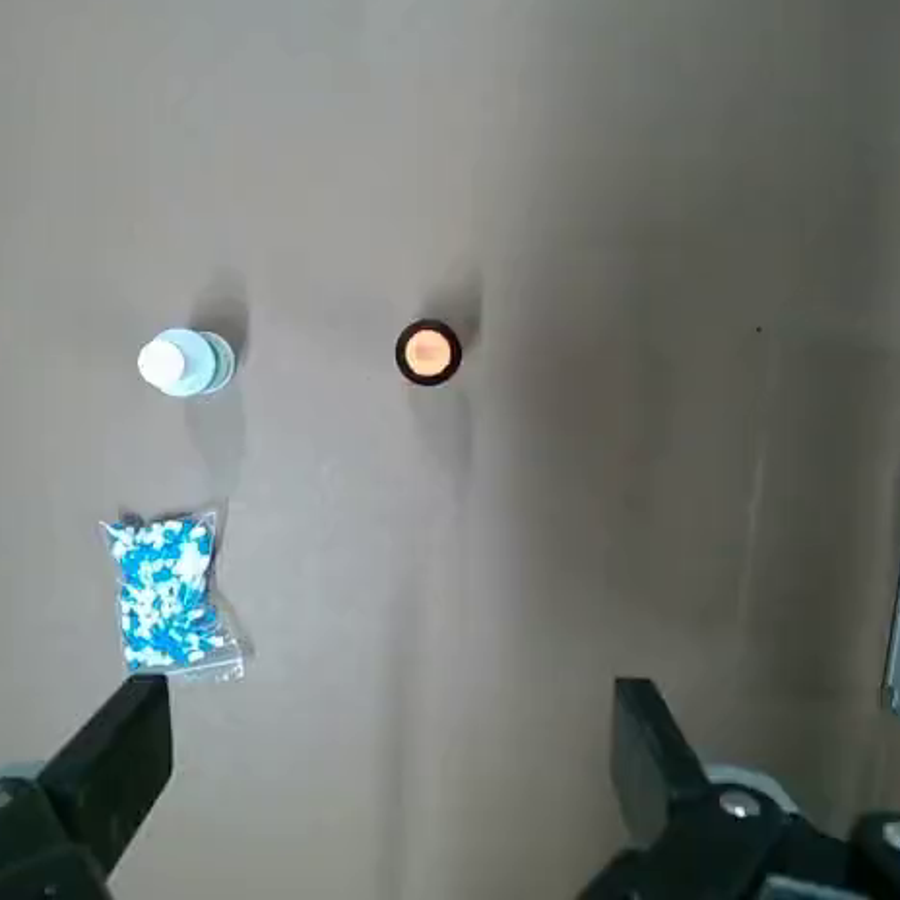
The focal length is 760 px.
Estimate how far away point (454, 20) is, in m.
0.545
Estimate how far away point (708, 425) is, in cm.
57.9
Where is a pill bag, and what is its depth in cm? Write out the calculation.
Pixel: (181, 633)
Opposite edges: (162, 520), (189, 678)
Size in the image = √((189 − 162)² + (678 − 520)²) = 160 px
Real size ≈ 12.9 cm
Depth = focal length × real size ÷ size in the image = 760 × 12.9 ÷ 160 = 61.3 cm
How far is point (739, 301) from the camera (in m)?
0.569
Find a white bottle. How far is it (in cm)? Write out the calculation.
Pixel: (185, 361)
Opposite edges: (187, 330), (187, 396)
Size in the image = 396 − 330 = 66 px
Real size ≈ 4.4 cm
Depth = focal length × real size ÷ size in the image = 760 × 4.4 ÷ 66 = 50.7 cm
